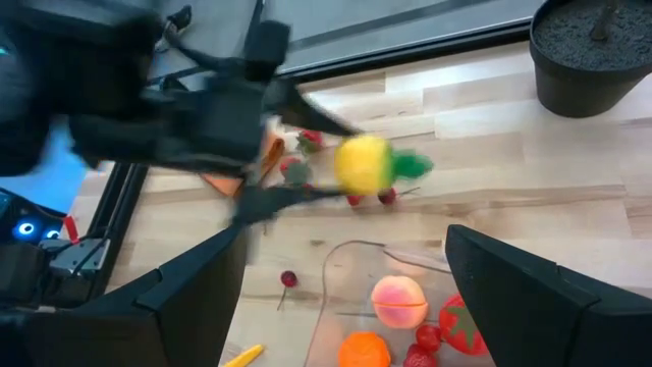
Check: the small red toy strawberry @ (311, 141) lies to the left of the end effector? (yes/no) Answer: Yes
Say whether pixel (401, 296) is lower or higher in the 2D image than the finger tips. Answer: Lower
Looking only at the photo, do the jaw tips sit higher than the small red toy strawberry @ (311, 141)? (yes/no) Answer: No
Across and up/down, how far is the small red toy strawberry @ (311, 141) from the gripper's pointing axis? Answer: Left 30 millimetres, then down 56 millimetres
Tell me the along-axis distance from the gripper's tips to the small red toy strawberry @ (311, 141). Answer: 371 millimetres
